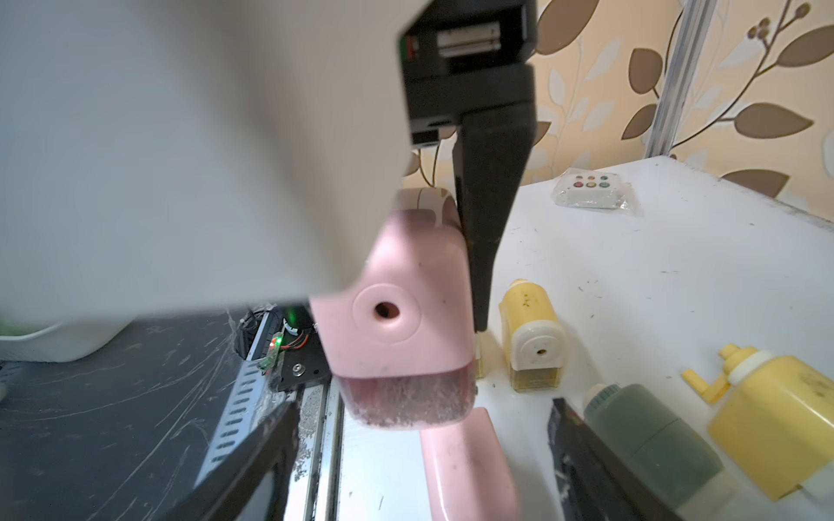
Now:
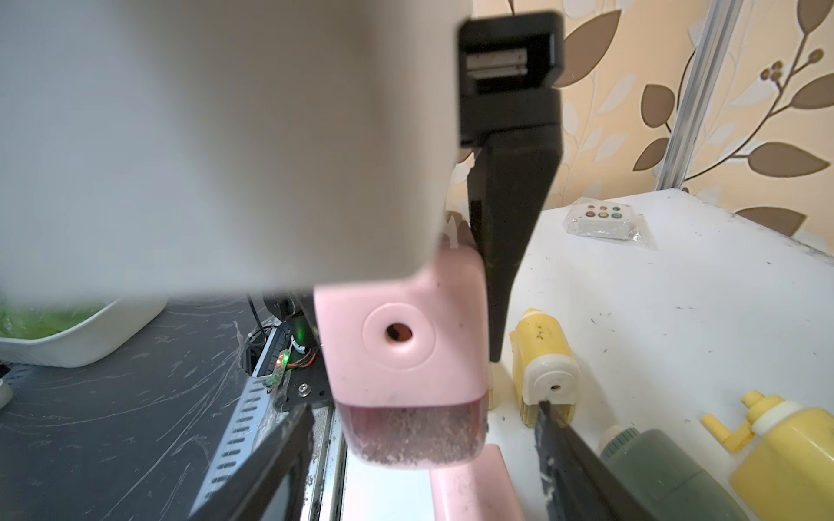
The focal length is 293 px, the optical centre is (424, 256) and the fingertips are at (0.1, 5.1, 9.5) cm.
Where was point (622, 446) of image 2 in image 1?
[603, 401]
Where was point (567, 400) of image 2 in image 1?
[553, 363]
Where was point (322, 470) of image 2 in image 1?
[320, 444]
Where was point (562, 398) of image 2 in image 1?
[549, 362]
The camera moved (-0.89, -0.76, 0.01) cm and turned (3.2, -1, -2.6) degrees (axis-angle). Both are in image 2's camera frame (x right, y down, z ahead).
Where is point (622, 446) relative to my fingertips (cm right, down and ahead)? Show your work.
Same point in image 1: (603, 401)
Lens distortion: small
With the camera's turn undone = (603, 401) rotated by (-3.2, 1, 2.6) degrees = (608, 432)
Shift in x = 608 − 622 = -14 px
Pixels from centre = 608 − 424 = 184 px
Depth = (focal length × move right − pixels from centre × move ahead) ÷ shift = (293 × (-0.89) − 184 × 0.01) ÷ (-14) = (-260.77 − 1.84) ÷ (-14) = -262.61 ÷ (-14) = 18.8 cm
Right of the camera ≈ 12.7 cm
Down from the camera ≈ 11.5 cm
Offset = (right, down, depth) − fingertips = (12.7, 11.5, 18.8) − (0.1, 5.1, 9.5) = (12.6, 6.4, 9.3) cm
Is that point where the fingertips would close? no
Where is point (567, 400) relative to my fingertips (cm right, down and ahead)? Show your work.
Same point in image 1: (553, 363)
Lens distortion: small, but non-square pixels can throw off triangulation
Depth by eye ≈ 25.7 cm
Right of the camera ≈ 12.6 cm
Down from the camera ≈ 11.8 cm
Offset = (right, down, depth) − fingertips = (12.6, 11.8, 25.7) − (0.1, 5.1, 9.5) = (12.5, 6.7, 16.2) cm
Is that point where the fingertips would close? no
